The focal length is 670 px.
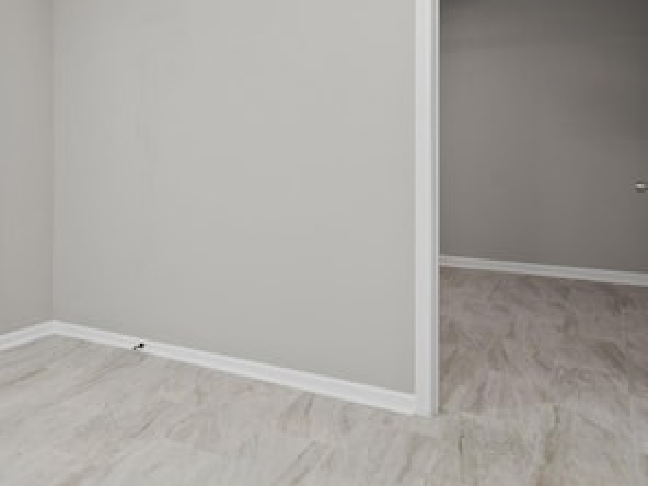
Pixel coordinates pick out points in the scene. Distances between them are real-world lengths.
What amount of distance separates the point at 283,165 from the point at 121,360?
4.45 feet

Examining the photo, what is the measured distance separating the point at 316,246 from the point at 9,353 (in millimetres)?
1785

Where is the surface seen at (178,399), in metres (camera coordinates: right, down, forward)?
(-0.67, 0.70, 3.05)

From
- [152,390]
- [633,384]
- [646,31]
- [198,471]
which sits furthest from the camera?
[646,31]

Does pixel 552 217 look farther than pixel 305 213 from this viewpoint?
Yes

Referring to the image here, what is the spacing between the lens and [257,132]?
10.7 ft

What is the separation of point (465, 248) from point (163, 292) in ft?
13.3

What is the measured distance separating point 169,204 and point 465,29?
14.0 feet

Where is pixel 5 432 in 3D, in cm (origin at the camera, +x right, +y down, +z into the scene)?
(-126, 76, 254)

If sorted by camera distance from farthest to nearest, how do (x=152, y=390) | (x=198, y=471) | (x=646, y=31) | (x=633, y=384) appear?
(x=646, y=31) > (x=633, y=384) > (x=152, y=390) > (x=198, y=471)

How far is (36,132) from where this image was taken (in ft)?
12.0

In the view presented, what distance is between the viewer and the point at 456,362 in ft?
12.8

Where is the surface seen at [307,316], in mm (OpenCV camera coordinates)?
(-100, 336, 3268)

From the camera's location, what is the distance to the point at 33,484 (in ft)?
7.20

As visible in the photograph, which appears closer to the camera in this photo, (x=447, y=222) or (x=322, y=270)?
(x=322, y=270)

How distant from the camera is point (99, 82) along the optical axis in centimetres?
361

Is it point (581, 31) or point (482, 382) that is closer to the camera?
point (482, 382)

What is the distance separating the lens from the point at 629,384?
147 inches

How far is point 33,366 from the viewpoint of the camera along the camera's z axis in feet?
10.8

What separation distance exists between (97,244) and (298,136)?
1.41m

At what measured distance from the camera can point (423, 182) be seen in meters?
2.97

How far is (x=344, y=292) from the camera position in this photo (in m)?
3.18

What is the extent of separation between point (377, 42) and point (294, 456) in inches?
68.4
